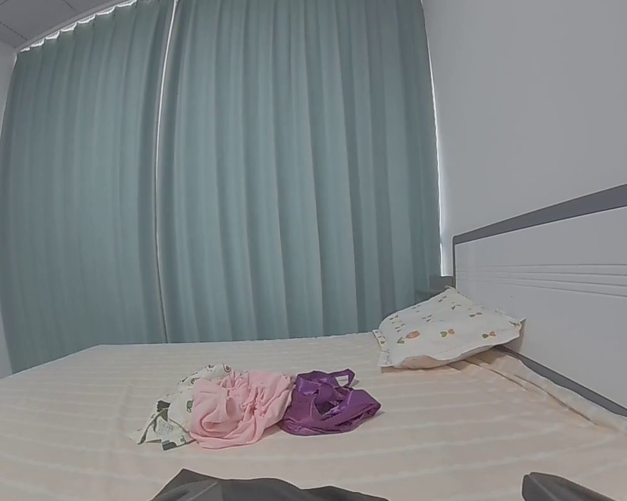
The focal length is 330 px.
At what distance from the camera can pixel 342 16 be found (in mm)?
2009

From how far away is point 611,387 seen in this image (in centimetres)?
44.7

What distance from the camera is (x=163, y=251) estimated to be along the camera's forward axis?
6.614ft

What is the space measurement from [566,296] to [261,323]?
1.624 meters

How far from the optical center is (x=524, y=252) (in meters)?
0.859

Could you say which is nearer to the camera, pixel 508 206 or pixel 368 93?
pixel 508 206

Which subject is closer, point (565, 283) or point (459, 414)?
point (459, 414)

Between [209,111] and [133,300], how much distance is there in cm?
127.0

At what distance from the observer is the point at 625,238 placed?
1.478 ft

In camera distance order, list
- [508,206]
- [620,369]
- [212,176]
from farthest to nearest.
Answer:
[212,176] > [508,206] > [620,369]

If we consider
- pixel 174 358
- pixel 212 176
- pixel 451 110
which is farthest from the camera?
pixel 212 176

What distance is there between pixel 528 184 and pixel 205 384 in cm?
99.3

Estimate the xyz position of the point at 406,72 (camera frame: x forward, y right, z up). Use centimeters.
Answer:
(194.3, 54.0, 113.0)

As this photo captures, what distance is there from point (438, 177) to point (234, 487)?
187.4cm

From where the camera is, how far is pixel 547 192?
0.749 meters

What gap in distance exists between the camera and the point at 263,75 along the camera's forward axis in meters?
2.031

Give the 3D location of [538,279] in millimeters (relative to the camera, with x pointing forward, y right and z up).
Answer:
(774, 608, -58)

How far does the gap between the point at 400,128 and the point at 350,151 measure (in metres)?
0.335

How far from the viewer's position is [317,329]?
75.15 inches

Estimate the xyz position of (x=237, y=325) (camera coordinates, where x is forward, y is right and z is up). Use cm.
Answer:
(195.5, -46.4, -43.8)

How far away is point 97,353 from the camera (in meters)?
1.449

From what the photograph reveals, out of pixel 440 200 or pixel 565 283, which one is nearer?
pixel 565 283

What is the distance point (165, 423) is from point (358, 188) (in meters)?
1.624
